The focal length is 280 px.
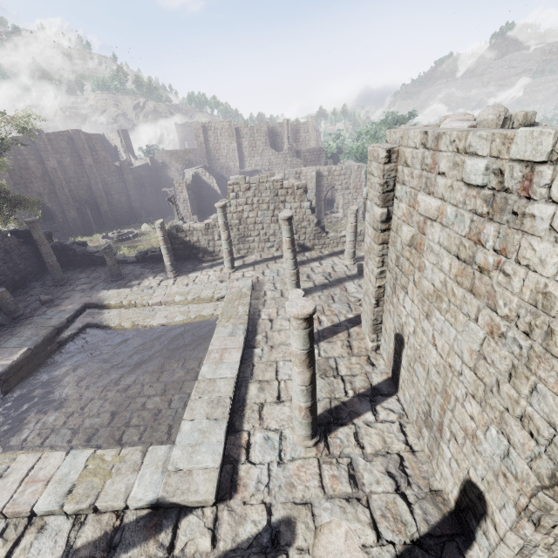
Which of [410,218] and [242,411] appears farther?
[242,411]

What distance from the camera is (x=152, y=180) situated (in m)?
44.9

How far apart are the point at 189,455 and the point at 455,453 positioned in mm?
5747

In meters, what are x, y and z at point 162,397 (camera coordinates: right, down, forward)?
(-3.74, 3.80, 8.97)

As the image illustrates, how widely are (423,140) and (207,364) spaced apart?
8575 mm

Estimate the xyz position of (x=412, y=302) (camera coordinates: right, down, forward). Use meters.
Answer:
(3.24, 0.58, 6.76)

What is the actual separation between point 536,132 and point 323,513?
7.30m

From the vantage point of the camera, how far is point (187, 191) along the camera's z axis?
3272cm

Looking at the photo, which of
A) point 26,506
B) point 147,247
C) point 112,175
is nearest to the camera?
point 26,506

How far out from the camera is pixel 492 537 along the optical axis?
4.55 metres

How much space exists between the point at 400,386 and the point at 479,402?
3501 millimetres

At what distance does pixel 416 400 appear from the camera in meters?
6.96

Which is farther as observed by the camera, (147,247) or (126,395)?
(147,247)

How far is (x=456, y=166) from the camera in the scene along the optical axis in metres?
4.83

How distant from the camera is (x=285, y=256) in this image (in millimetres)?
12359

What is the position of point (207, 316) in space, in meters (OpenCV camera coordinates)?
(-3.35, 1.72, 12.98)

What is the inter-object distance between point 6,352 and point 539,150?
1570cm

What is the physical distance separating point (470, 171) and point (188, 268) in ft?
52.0

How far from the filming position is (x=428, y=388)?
249 inches

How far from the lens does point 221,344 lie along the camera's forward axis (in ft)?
33.1

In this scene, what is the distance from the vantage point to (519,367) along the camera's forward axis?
3.82 metres

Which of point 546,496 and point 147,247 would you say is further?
point 147,247

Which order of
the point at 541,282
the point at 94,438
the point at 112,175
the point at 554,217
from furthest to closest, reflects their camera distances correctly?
the point at 112,175 → the point at 94,438 → the point at 541,282 → the point at 554,217
